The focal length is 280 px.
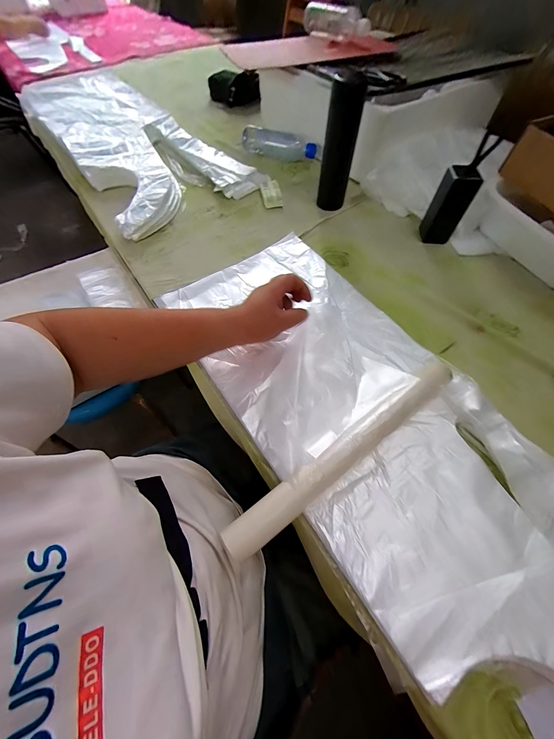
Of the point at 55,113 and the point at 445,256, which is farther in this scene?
the point at 55,113

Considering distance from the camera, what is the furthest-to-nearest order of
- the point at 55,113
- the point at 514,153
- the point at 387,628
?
1. the point at 55,113
2. the point at 514,153
3. the point at 387,628

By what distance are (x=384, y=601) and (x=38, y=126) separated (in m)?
1.362

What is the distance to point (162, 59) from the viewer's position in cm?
129.1

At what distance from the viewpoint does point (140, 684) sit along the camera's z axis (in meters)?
0.177

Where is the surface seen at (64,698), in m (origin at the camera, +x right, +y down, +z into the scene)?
(-0.115, 0.178, 0.153)

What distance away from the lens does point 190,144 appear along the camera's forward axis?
763 millimetres

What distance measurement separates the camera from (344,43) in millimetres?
803

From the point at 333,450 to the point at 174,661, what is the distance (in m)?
0.228

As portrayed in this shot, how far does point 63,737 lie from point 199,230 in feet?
2.346

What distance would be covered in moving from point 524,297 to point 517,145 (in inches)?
10.87

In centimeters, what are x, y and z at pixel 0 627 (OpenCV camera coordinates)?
(-14.4, 13.5, 14.8)

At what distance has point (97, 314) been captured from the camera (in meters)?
0.328

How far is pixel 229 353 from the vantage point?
1.490 feet

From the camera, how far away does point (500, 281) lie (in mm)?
564

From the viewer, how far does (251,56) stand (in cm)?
83.4

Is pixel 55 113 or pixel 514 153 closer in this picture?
pixel 514 153

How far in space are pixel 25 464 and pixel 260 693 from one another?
1.253ft

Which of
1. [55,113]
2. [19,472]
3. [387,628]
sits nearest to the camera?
[19,472]

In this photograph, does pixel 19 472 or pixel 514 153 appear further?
pixel 514 153

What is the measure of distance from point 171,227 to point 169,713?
72.7 centimetres

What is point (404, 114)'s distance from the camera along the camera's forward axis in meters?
0.594

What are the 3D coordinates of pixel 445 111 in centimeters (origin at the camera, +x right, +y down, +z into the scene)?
(39.7, -60.7, 66.8)
